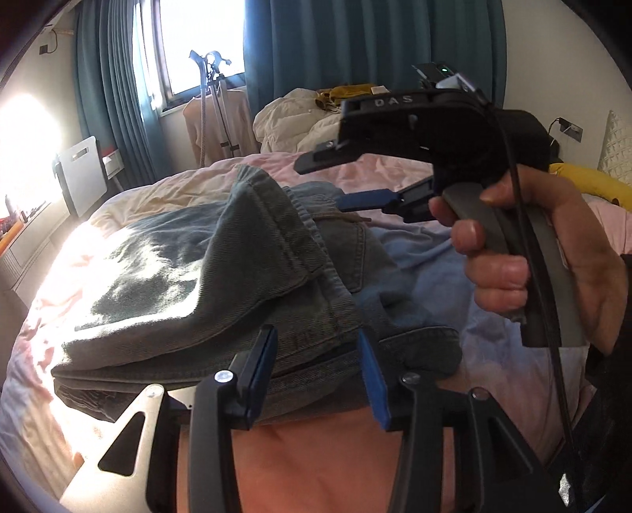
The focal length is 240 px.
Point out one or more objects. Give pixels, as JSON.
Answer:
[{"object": "jeans", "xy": [237, 276]}]

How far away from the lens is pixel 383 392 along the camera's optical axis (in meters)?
0.07

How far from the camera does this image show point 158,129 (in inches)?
45.21

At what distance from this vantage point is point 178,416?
0.06 meters

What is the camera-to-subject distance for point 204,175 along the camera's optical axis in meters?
0.46

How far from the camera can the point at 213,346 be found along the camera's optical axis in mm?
136

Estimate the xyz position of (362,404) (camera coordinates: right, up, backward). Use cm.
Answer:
(3.5, -10.0, -15.6)

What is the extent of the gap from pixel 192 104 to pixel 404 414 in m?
1.56

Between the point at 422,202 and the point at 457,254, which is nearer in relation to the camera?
the point at 422,202

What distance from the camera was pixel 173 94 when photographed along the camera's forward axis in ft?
3.67

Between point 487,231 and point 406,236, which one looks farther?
point 406,236

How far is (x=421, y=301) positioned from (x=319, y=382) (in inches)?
5.77

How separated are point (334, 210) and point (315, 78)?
1.28 meters

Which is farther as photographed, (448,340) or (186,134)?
(186,134)

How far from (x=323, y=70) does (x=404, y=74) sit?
48.6cm

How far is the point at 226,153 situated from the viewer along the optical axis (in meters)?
1.20

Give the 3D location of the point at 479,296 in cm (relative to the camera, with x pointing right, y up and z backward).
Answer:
(10.3, -1.7, -12.6)

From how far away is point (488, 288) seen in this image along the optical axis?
118 mm
